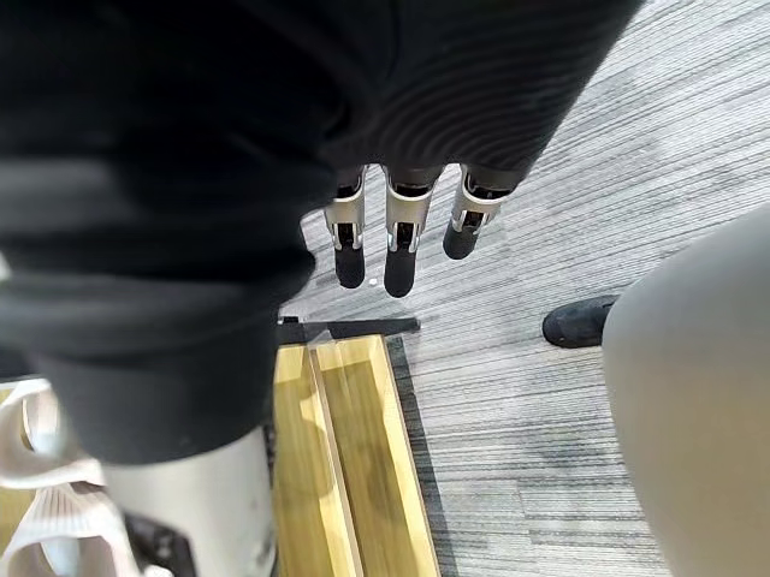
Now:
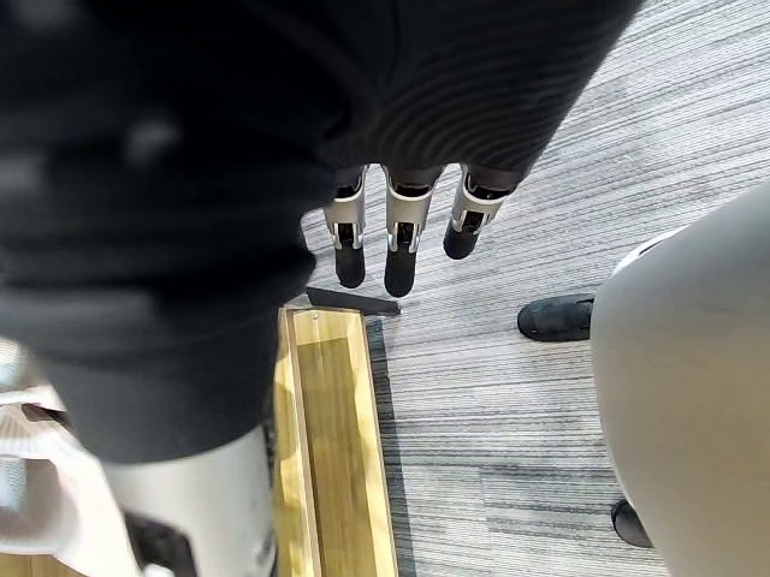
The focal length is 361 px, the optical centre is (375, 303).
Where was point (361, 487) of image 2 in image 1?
[398, 507]
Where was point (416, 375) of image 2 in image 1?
[442, 390]
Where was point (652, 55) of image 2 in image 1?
[660, 43]
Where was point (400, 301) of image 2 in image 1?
[418, 316]
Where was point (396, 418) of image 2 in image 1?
[426, 435]
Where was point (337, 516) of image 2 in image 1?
[377, 538]
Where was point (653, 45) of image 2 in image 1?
[660, 31]
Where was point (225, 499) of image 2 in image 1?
on the gripper
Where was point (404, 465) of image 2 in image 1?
[440, 482]
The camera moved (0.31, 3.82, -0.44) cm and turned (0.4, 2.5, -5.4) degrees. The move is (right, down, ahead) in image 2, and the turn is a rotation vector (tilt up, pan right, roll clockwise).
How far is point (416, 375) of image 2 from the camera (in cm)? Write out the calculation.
Match in image 1: (442, 390)
Lens distortion: small
Without the rotation = (442, 390) rotated by (-0.4, -2.5, 5.4) degrees = (417, 397)
Disparity in y = 397 − 375 = 22 px
Pixels from centre = 397 − 303 = 94 px
Depth = (focal length × move down − pixels from centre × move ahead) / disparity = (361 × 3.82 − 94 × (-0.44)) / 22 = (1379.02 − (-41.36)) / 22 = 1420.38 / 22 = 64.6 cm
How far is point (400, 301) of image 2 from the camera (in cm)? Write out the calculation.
Match in image 1: (418, 316)
Lens distortion: small
Without the rotation = (418, 316) rotated by (-0.4, -2.5, 5.4) degrees = (401, 322)
Disparity in y = 322 − 301 = 21 px
Pixels from centre = 322 − 303 = 19 px
Depth = (focal length × move down − pixels from centre × move ahead) / disparity = (361 × 3.82 − 19 × (-0.44)) / 21 = (1379.02 − (-8.36)) / 21 = 1387.38 / 21 = 66.1 cm
